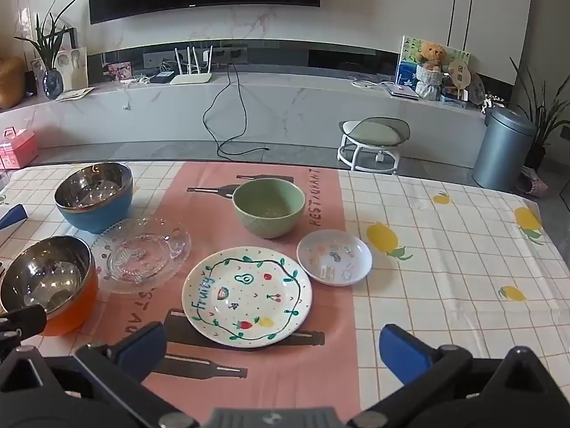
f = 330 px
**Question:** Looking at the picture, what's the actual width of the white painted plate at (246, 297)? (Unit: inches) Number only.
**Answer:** 6

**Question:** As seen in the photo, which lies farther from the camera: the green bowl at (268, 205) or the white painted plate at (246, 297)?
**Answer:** green bowl

